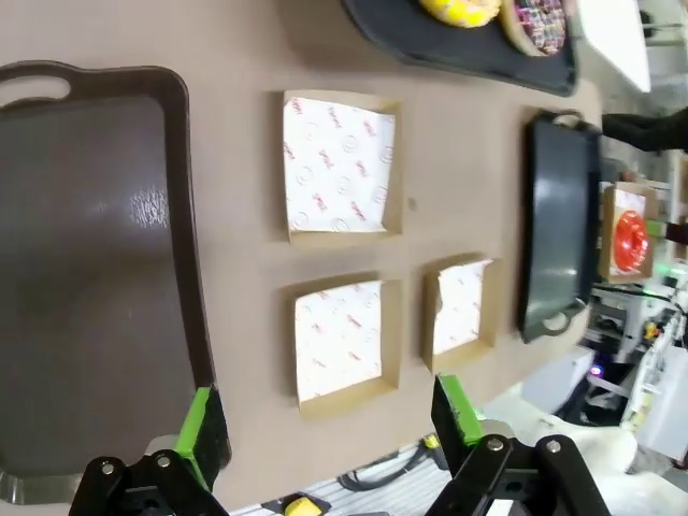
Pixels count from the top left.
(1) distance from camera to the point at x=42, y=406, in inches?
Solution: The depth is 10.7in.
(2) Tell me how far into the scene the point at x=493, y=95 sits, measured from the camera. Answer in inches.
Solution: It's roughly 19.2in from the lens.
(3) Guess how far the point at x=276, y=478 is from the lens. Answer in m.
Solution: 0.426m from the camera.
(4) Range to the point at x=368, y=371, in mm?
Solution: Maybe 460mm.
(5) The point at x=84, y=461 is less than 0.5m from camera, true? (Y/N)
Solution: Y
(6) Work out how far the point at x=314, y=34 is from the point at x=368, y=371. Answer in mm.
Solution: It's about 383mm.
